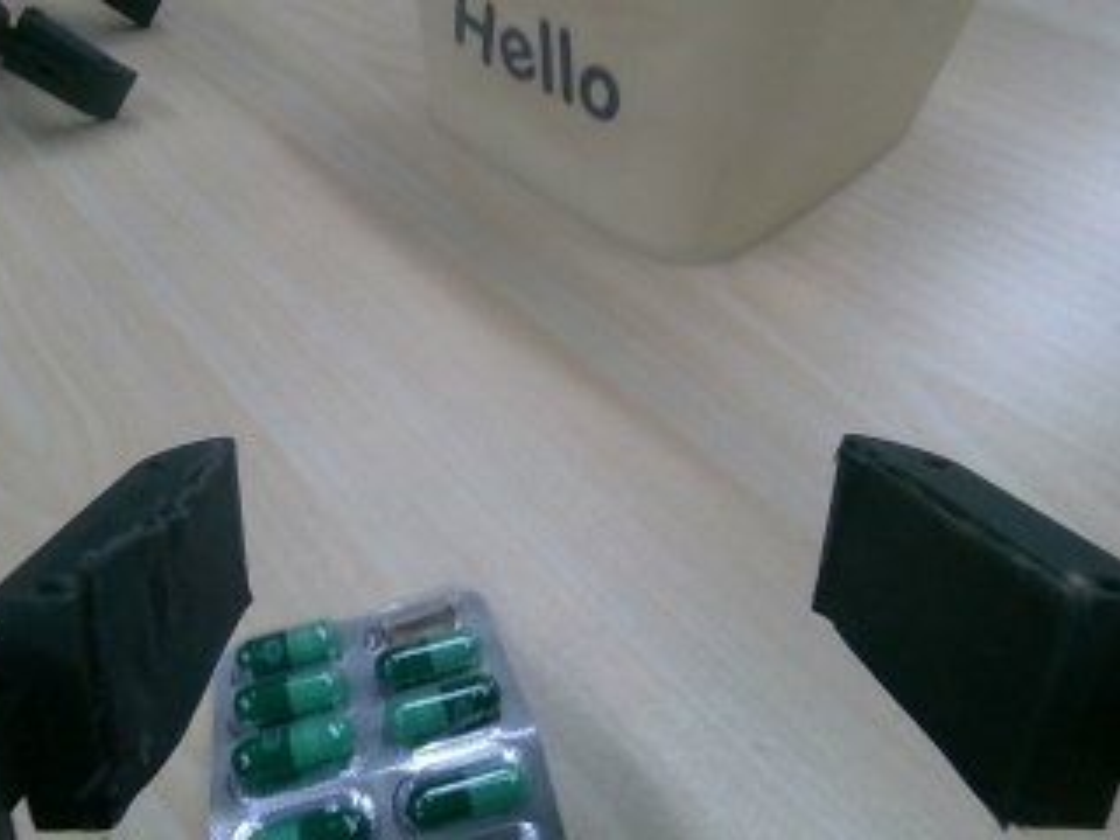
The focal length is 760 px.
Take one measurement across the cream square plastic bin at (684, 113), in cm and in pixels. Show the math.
True size ≈ 15.9 cm
Opposite edges: (446, 131), (904, 131)
Size in the image = 904 - 446 = 458 px
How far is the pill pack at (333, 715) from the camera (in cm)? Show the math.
True size ≈ 5.9 cm
Opposite edges: (218, 715), (530, 715)
Size in the image = 530 - 218 = 312 px
Depth = focal length × true size / size in the image = 760 × 5.9 / 312 = 14.4 cm
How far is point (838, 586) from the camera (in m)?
0.091
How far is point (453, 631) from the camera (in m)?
0.153
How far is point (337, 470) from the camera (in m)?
0.192
